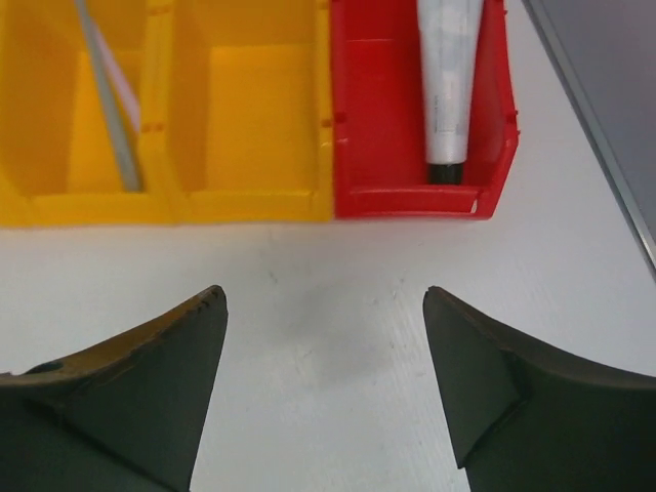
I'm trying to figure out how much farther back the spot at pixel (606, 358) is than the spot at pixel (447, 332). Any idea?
0.191 metres
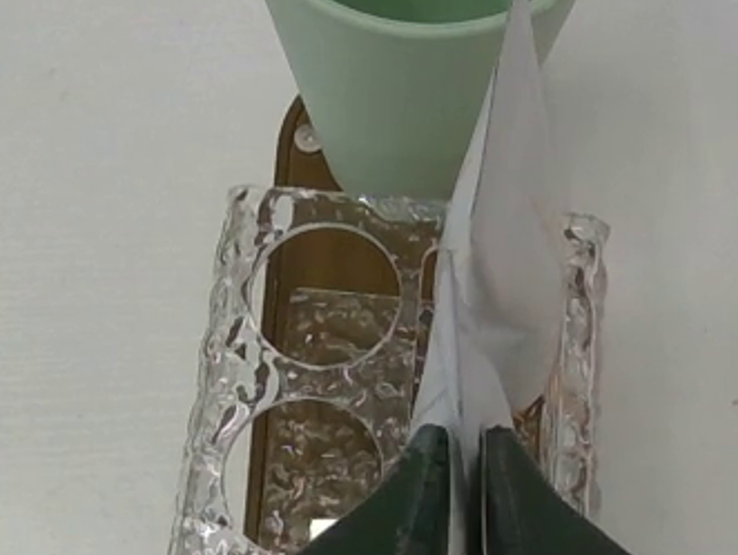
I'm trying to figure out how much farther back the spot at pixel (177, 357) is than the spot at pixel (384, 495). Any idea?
0.216 metres
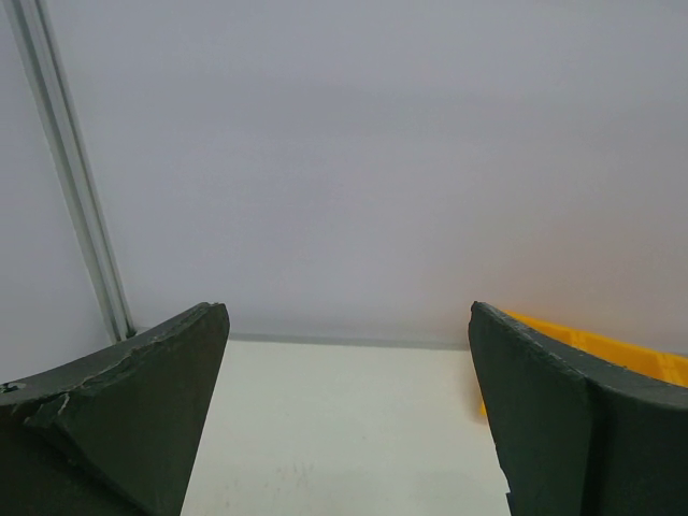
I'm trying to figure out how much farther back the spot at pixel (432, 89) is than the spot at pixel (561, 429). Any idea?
0.447 metres
